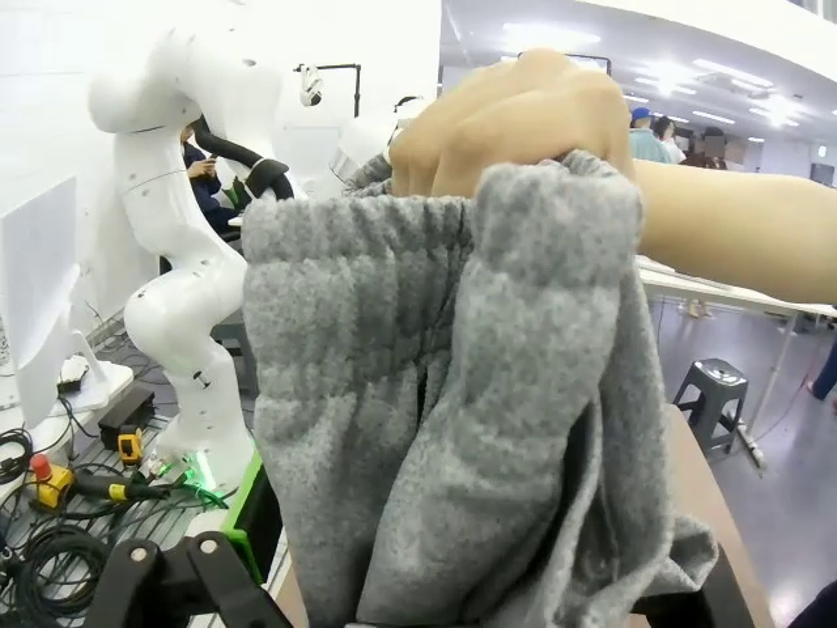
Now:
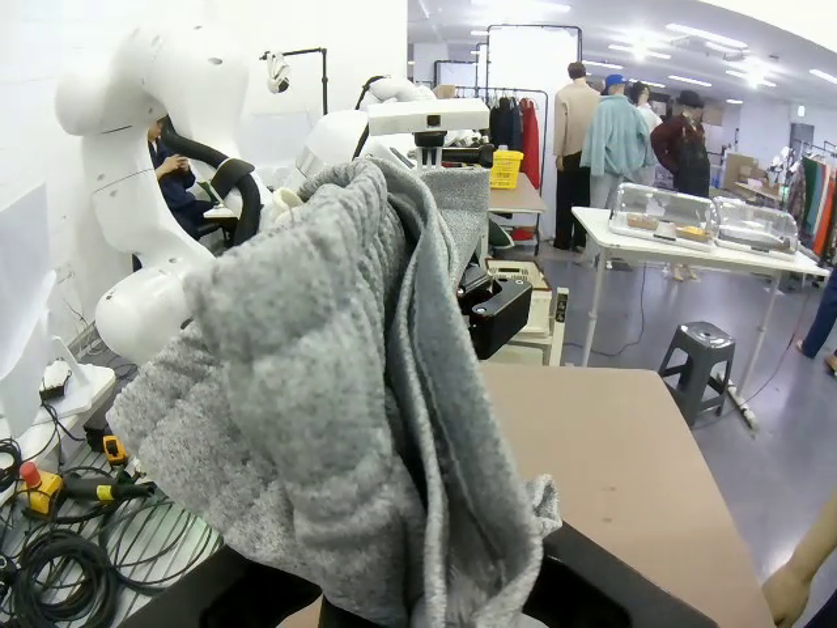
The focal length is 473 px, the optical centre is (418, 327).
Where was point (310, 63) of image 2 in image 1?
[343, 79]
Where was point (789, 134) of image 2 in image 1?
[809, 174]
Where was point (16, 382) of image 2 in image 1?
[36, 371]
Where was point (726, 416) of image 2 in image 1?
[734, 454]
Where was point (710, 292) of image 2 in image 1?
[724, 330]
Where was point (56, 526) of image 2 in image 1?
[64, 521]
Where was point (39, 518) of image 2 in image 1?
[47, 512]
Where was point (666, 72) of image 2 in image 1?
[691, 108]
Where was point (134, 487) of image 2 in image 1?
[148, 488]
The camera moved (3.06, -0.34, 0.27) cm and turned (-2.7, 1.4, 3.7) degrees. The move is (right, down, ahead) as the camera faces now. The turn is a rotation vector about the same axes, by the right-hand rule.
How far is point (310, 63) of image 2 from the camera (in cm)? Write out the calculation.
Match in image 1: (343, 79)
Lens distortion: too large to triangulate
Depth: about 230.4 cm
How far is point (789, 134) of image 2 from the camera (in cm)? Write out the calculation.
Match in image 1: (809, 174)
Lens distortion: too large to triangulate
Depth: about 497.4 cm
